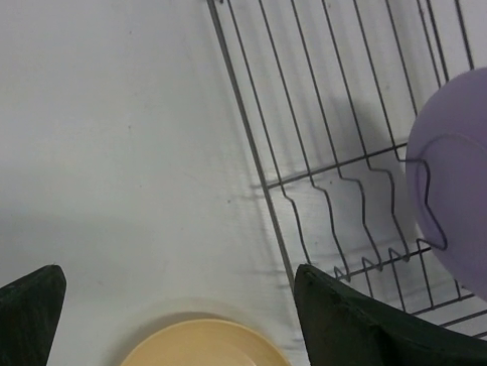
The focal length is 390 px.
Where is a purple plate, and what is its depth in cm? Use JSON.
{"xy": [461, 133], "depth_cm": 27.7}
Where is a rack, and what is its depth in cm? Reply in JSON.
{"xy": [335, 65], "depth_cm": 39.8}
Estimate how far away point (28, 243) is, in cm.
39.2
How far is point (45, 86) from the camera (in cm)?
38.3
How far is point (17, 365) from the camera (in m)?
0.11
